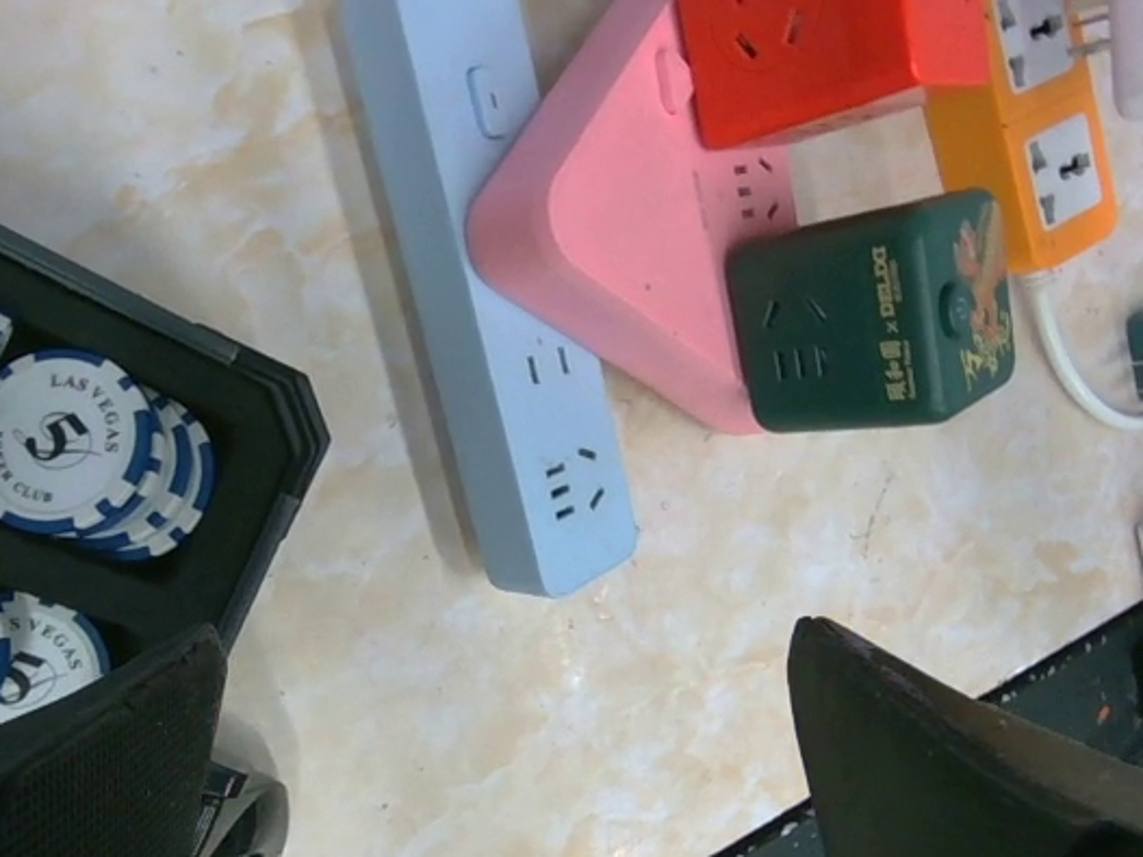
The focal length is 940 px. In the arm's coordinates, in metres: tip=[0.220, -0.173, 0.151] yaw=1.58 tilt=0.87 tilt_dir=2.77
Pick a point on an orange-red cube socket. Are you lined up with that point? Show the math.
Orange-red cube socket: at (805, 66)
Spot straight below the gripper: (321, 552)
Gap right in the image ≈ 0.105 m
Gap up in the image ≈ 0.126 m
Image right, in the arm's axes = (cos(yaw), sin(yaw)) = (cos(1.58), sin(1.58)) = (-0.009, 1.000)
Image up, in the arm's axes = (-sin(yaw), cos(yaw)) = (-1.000, -0.009)
Move = gap right × image right + gap up × image up = 0.105 × (-0.009, 1.000) + 0.126 × (-1.000, -0.009) = (-0.127, 0.104) m
Target = tip + move = (0.220, -0.173) + (-0.127, 0.104) = (0.093, -0.069) m
Length of the move = √((-0.127)² + 0.104²) = 0.164 m
Lined up (within 0.02 m)? 0.164 ≥ 0.02, so no
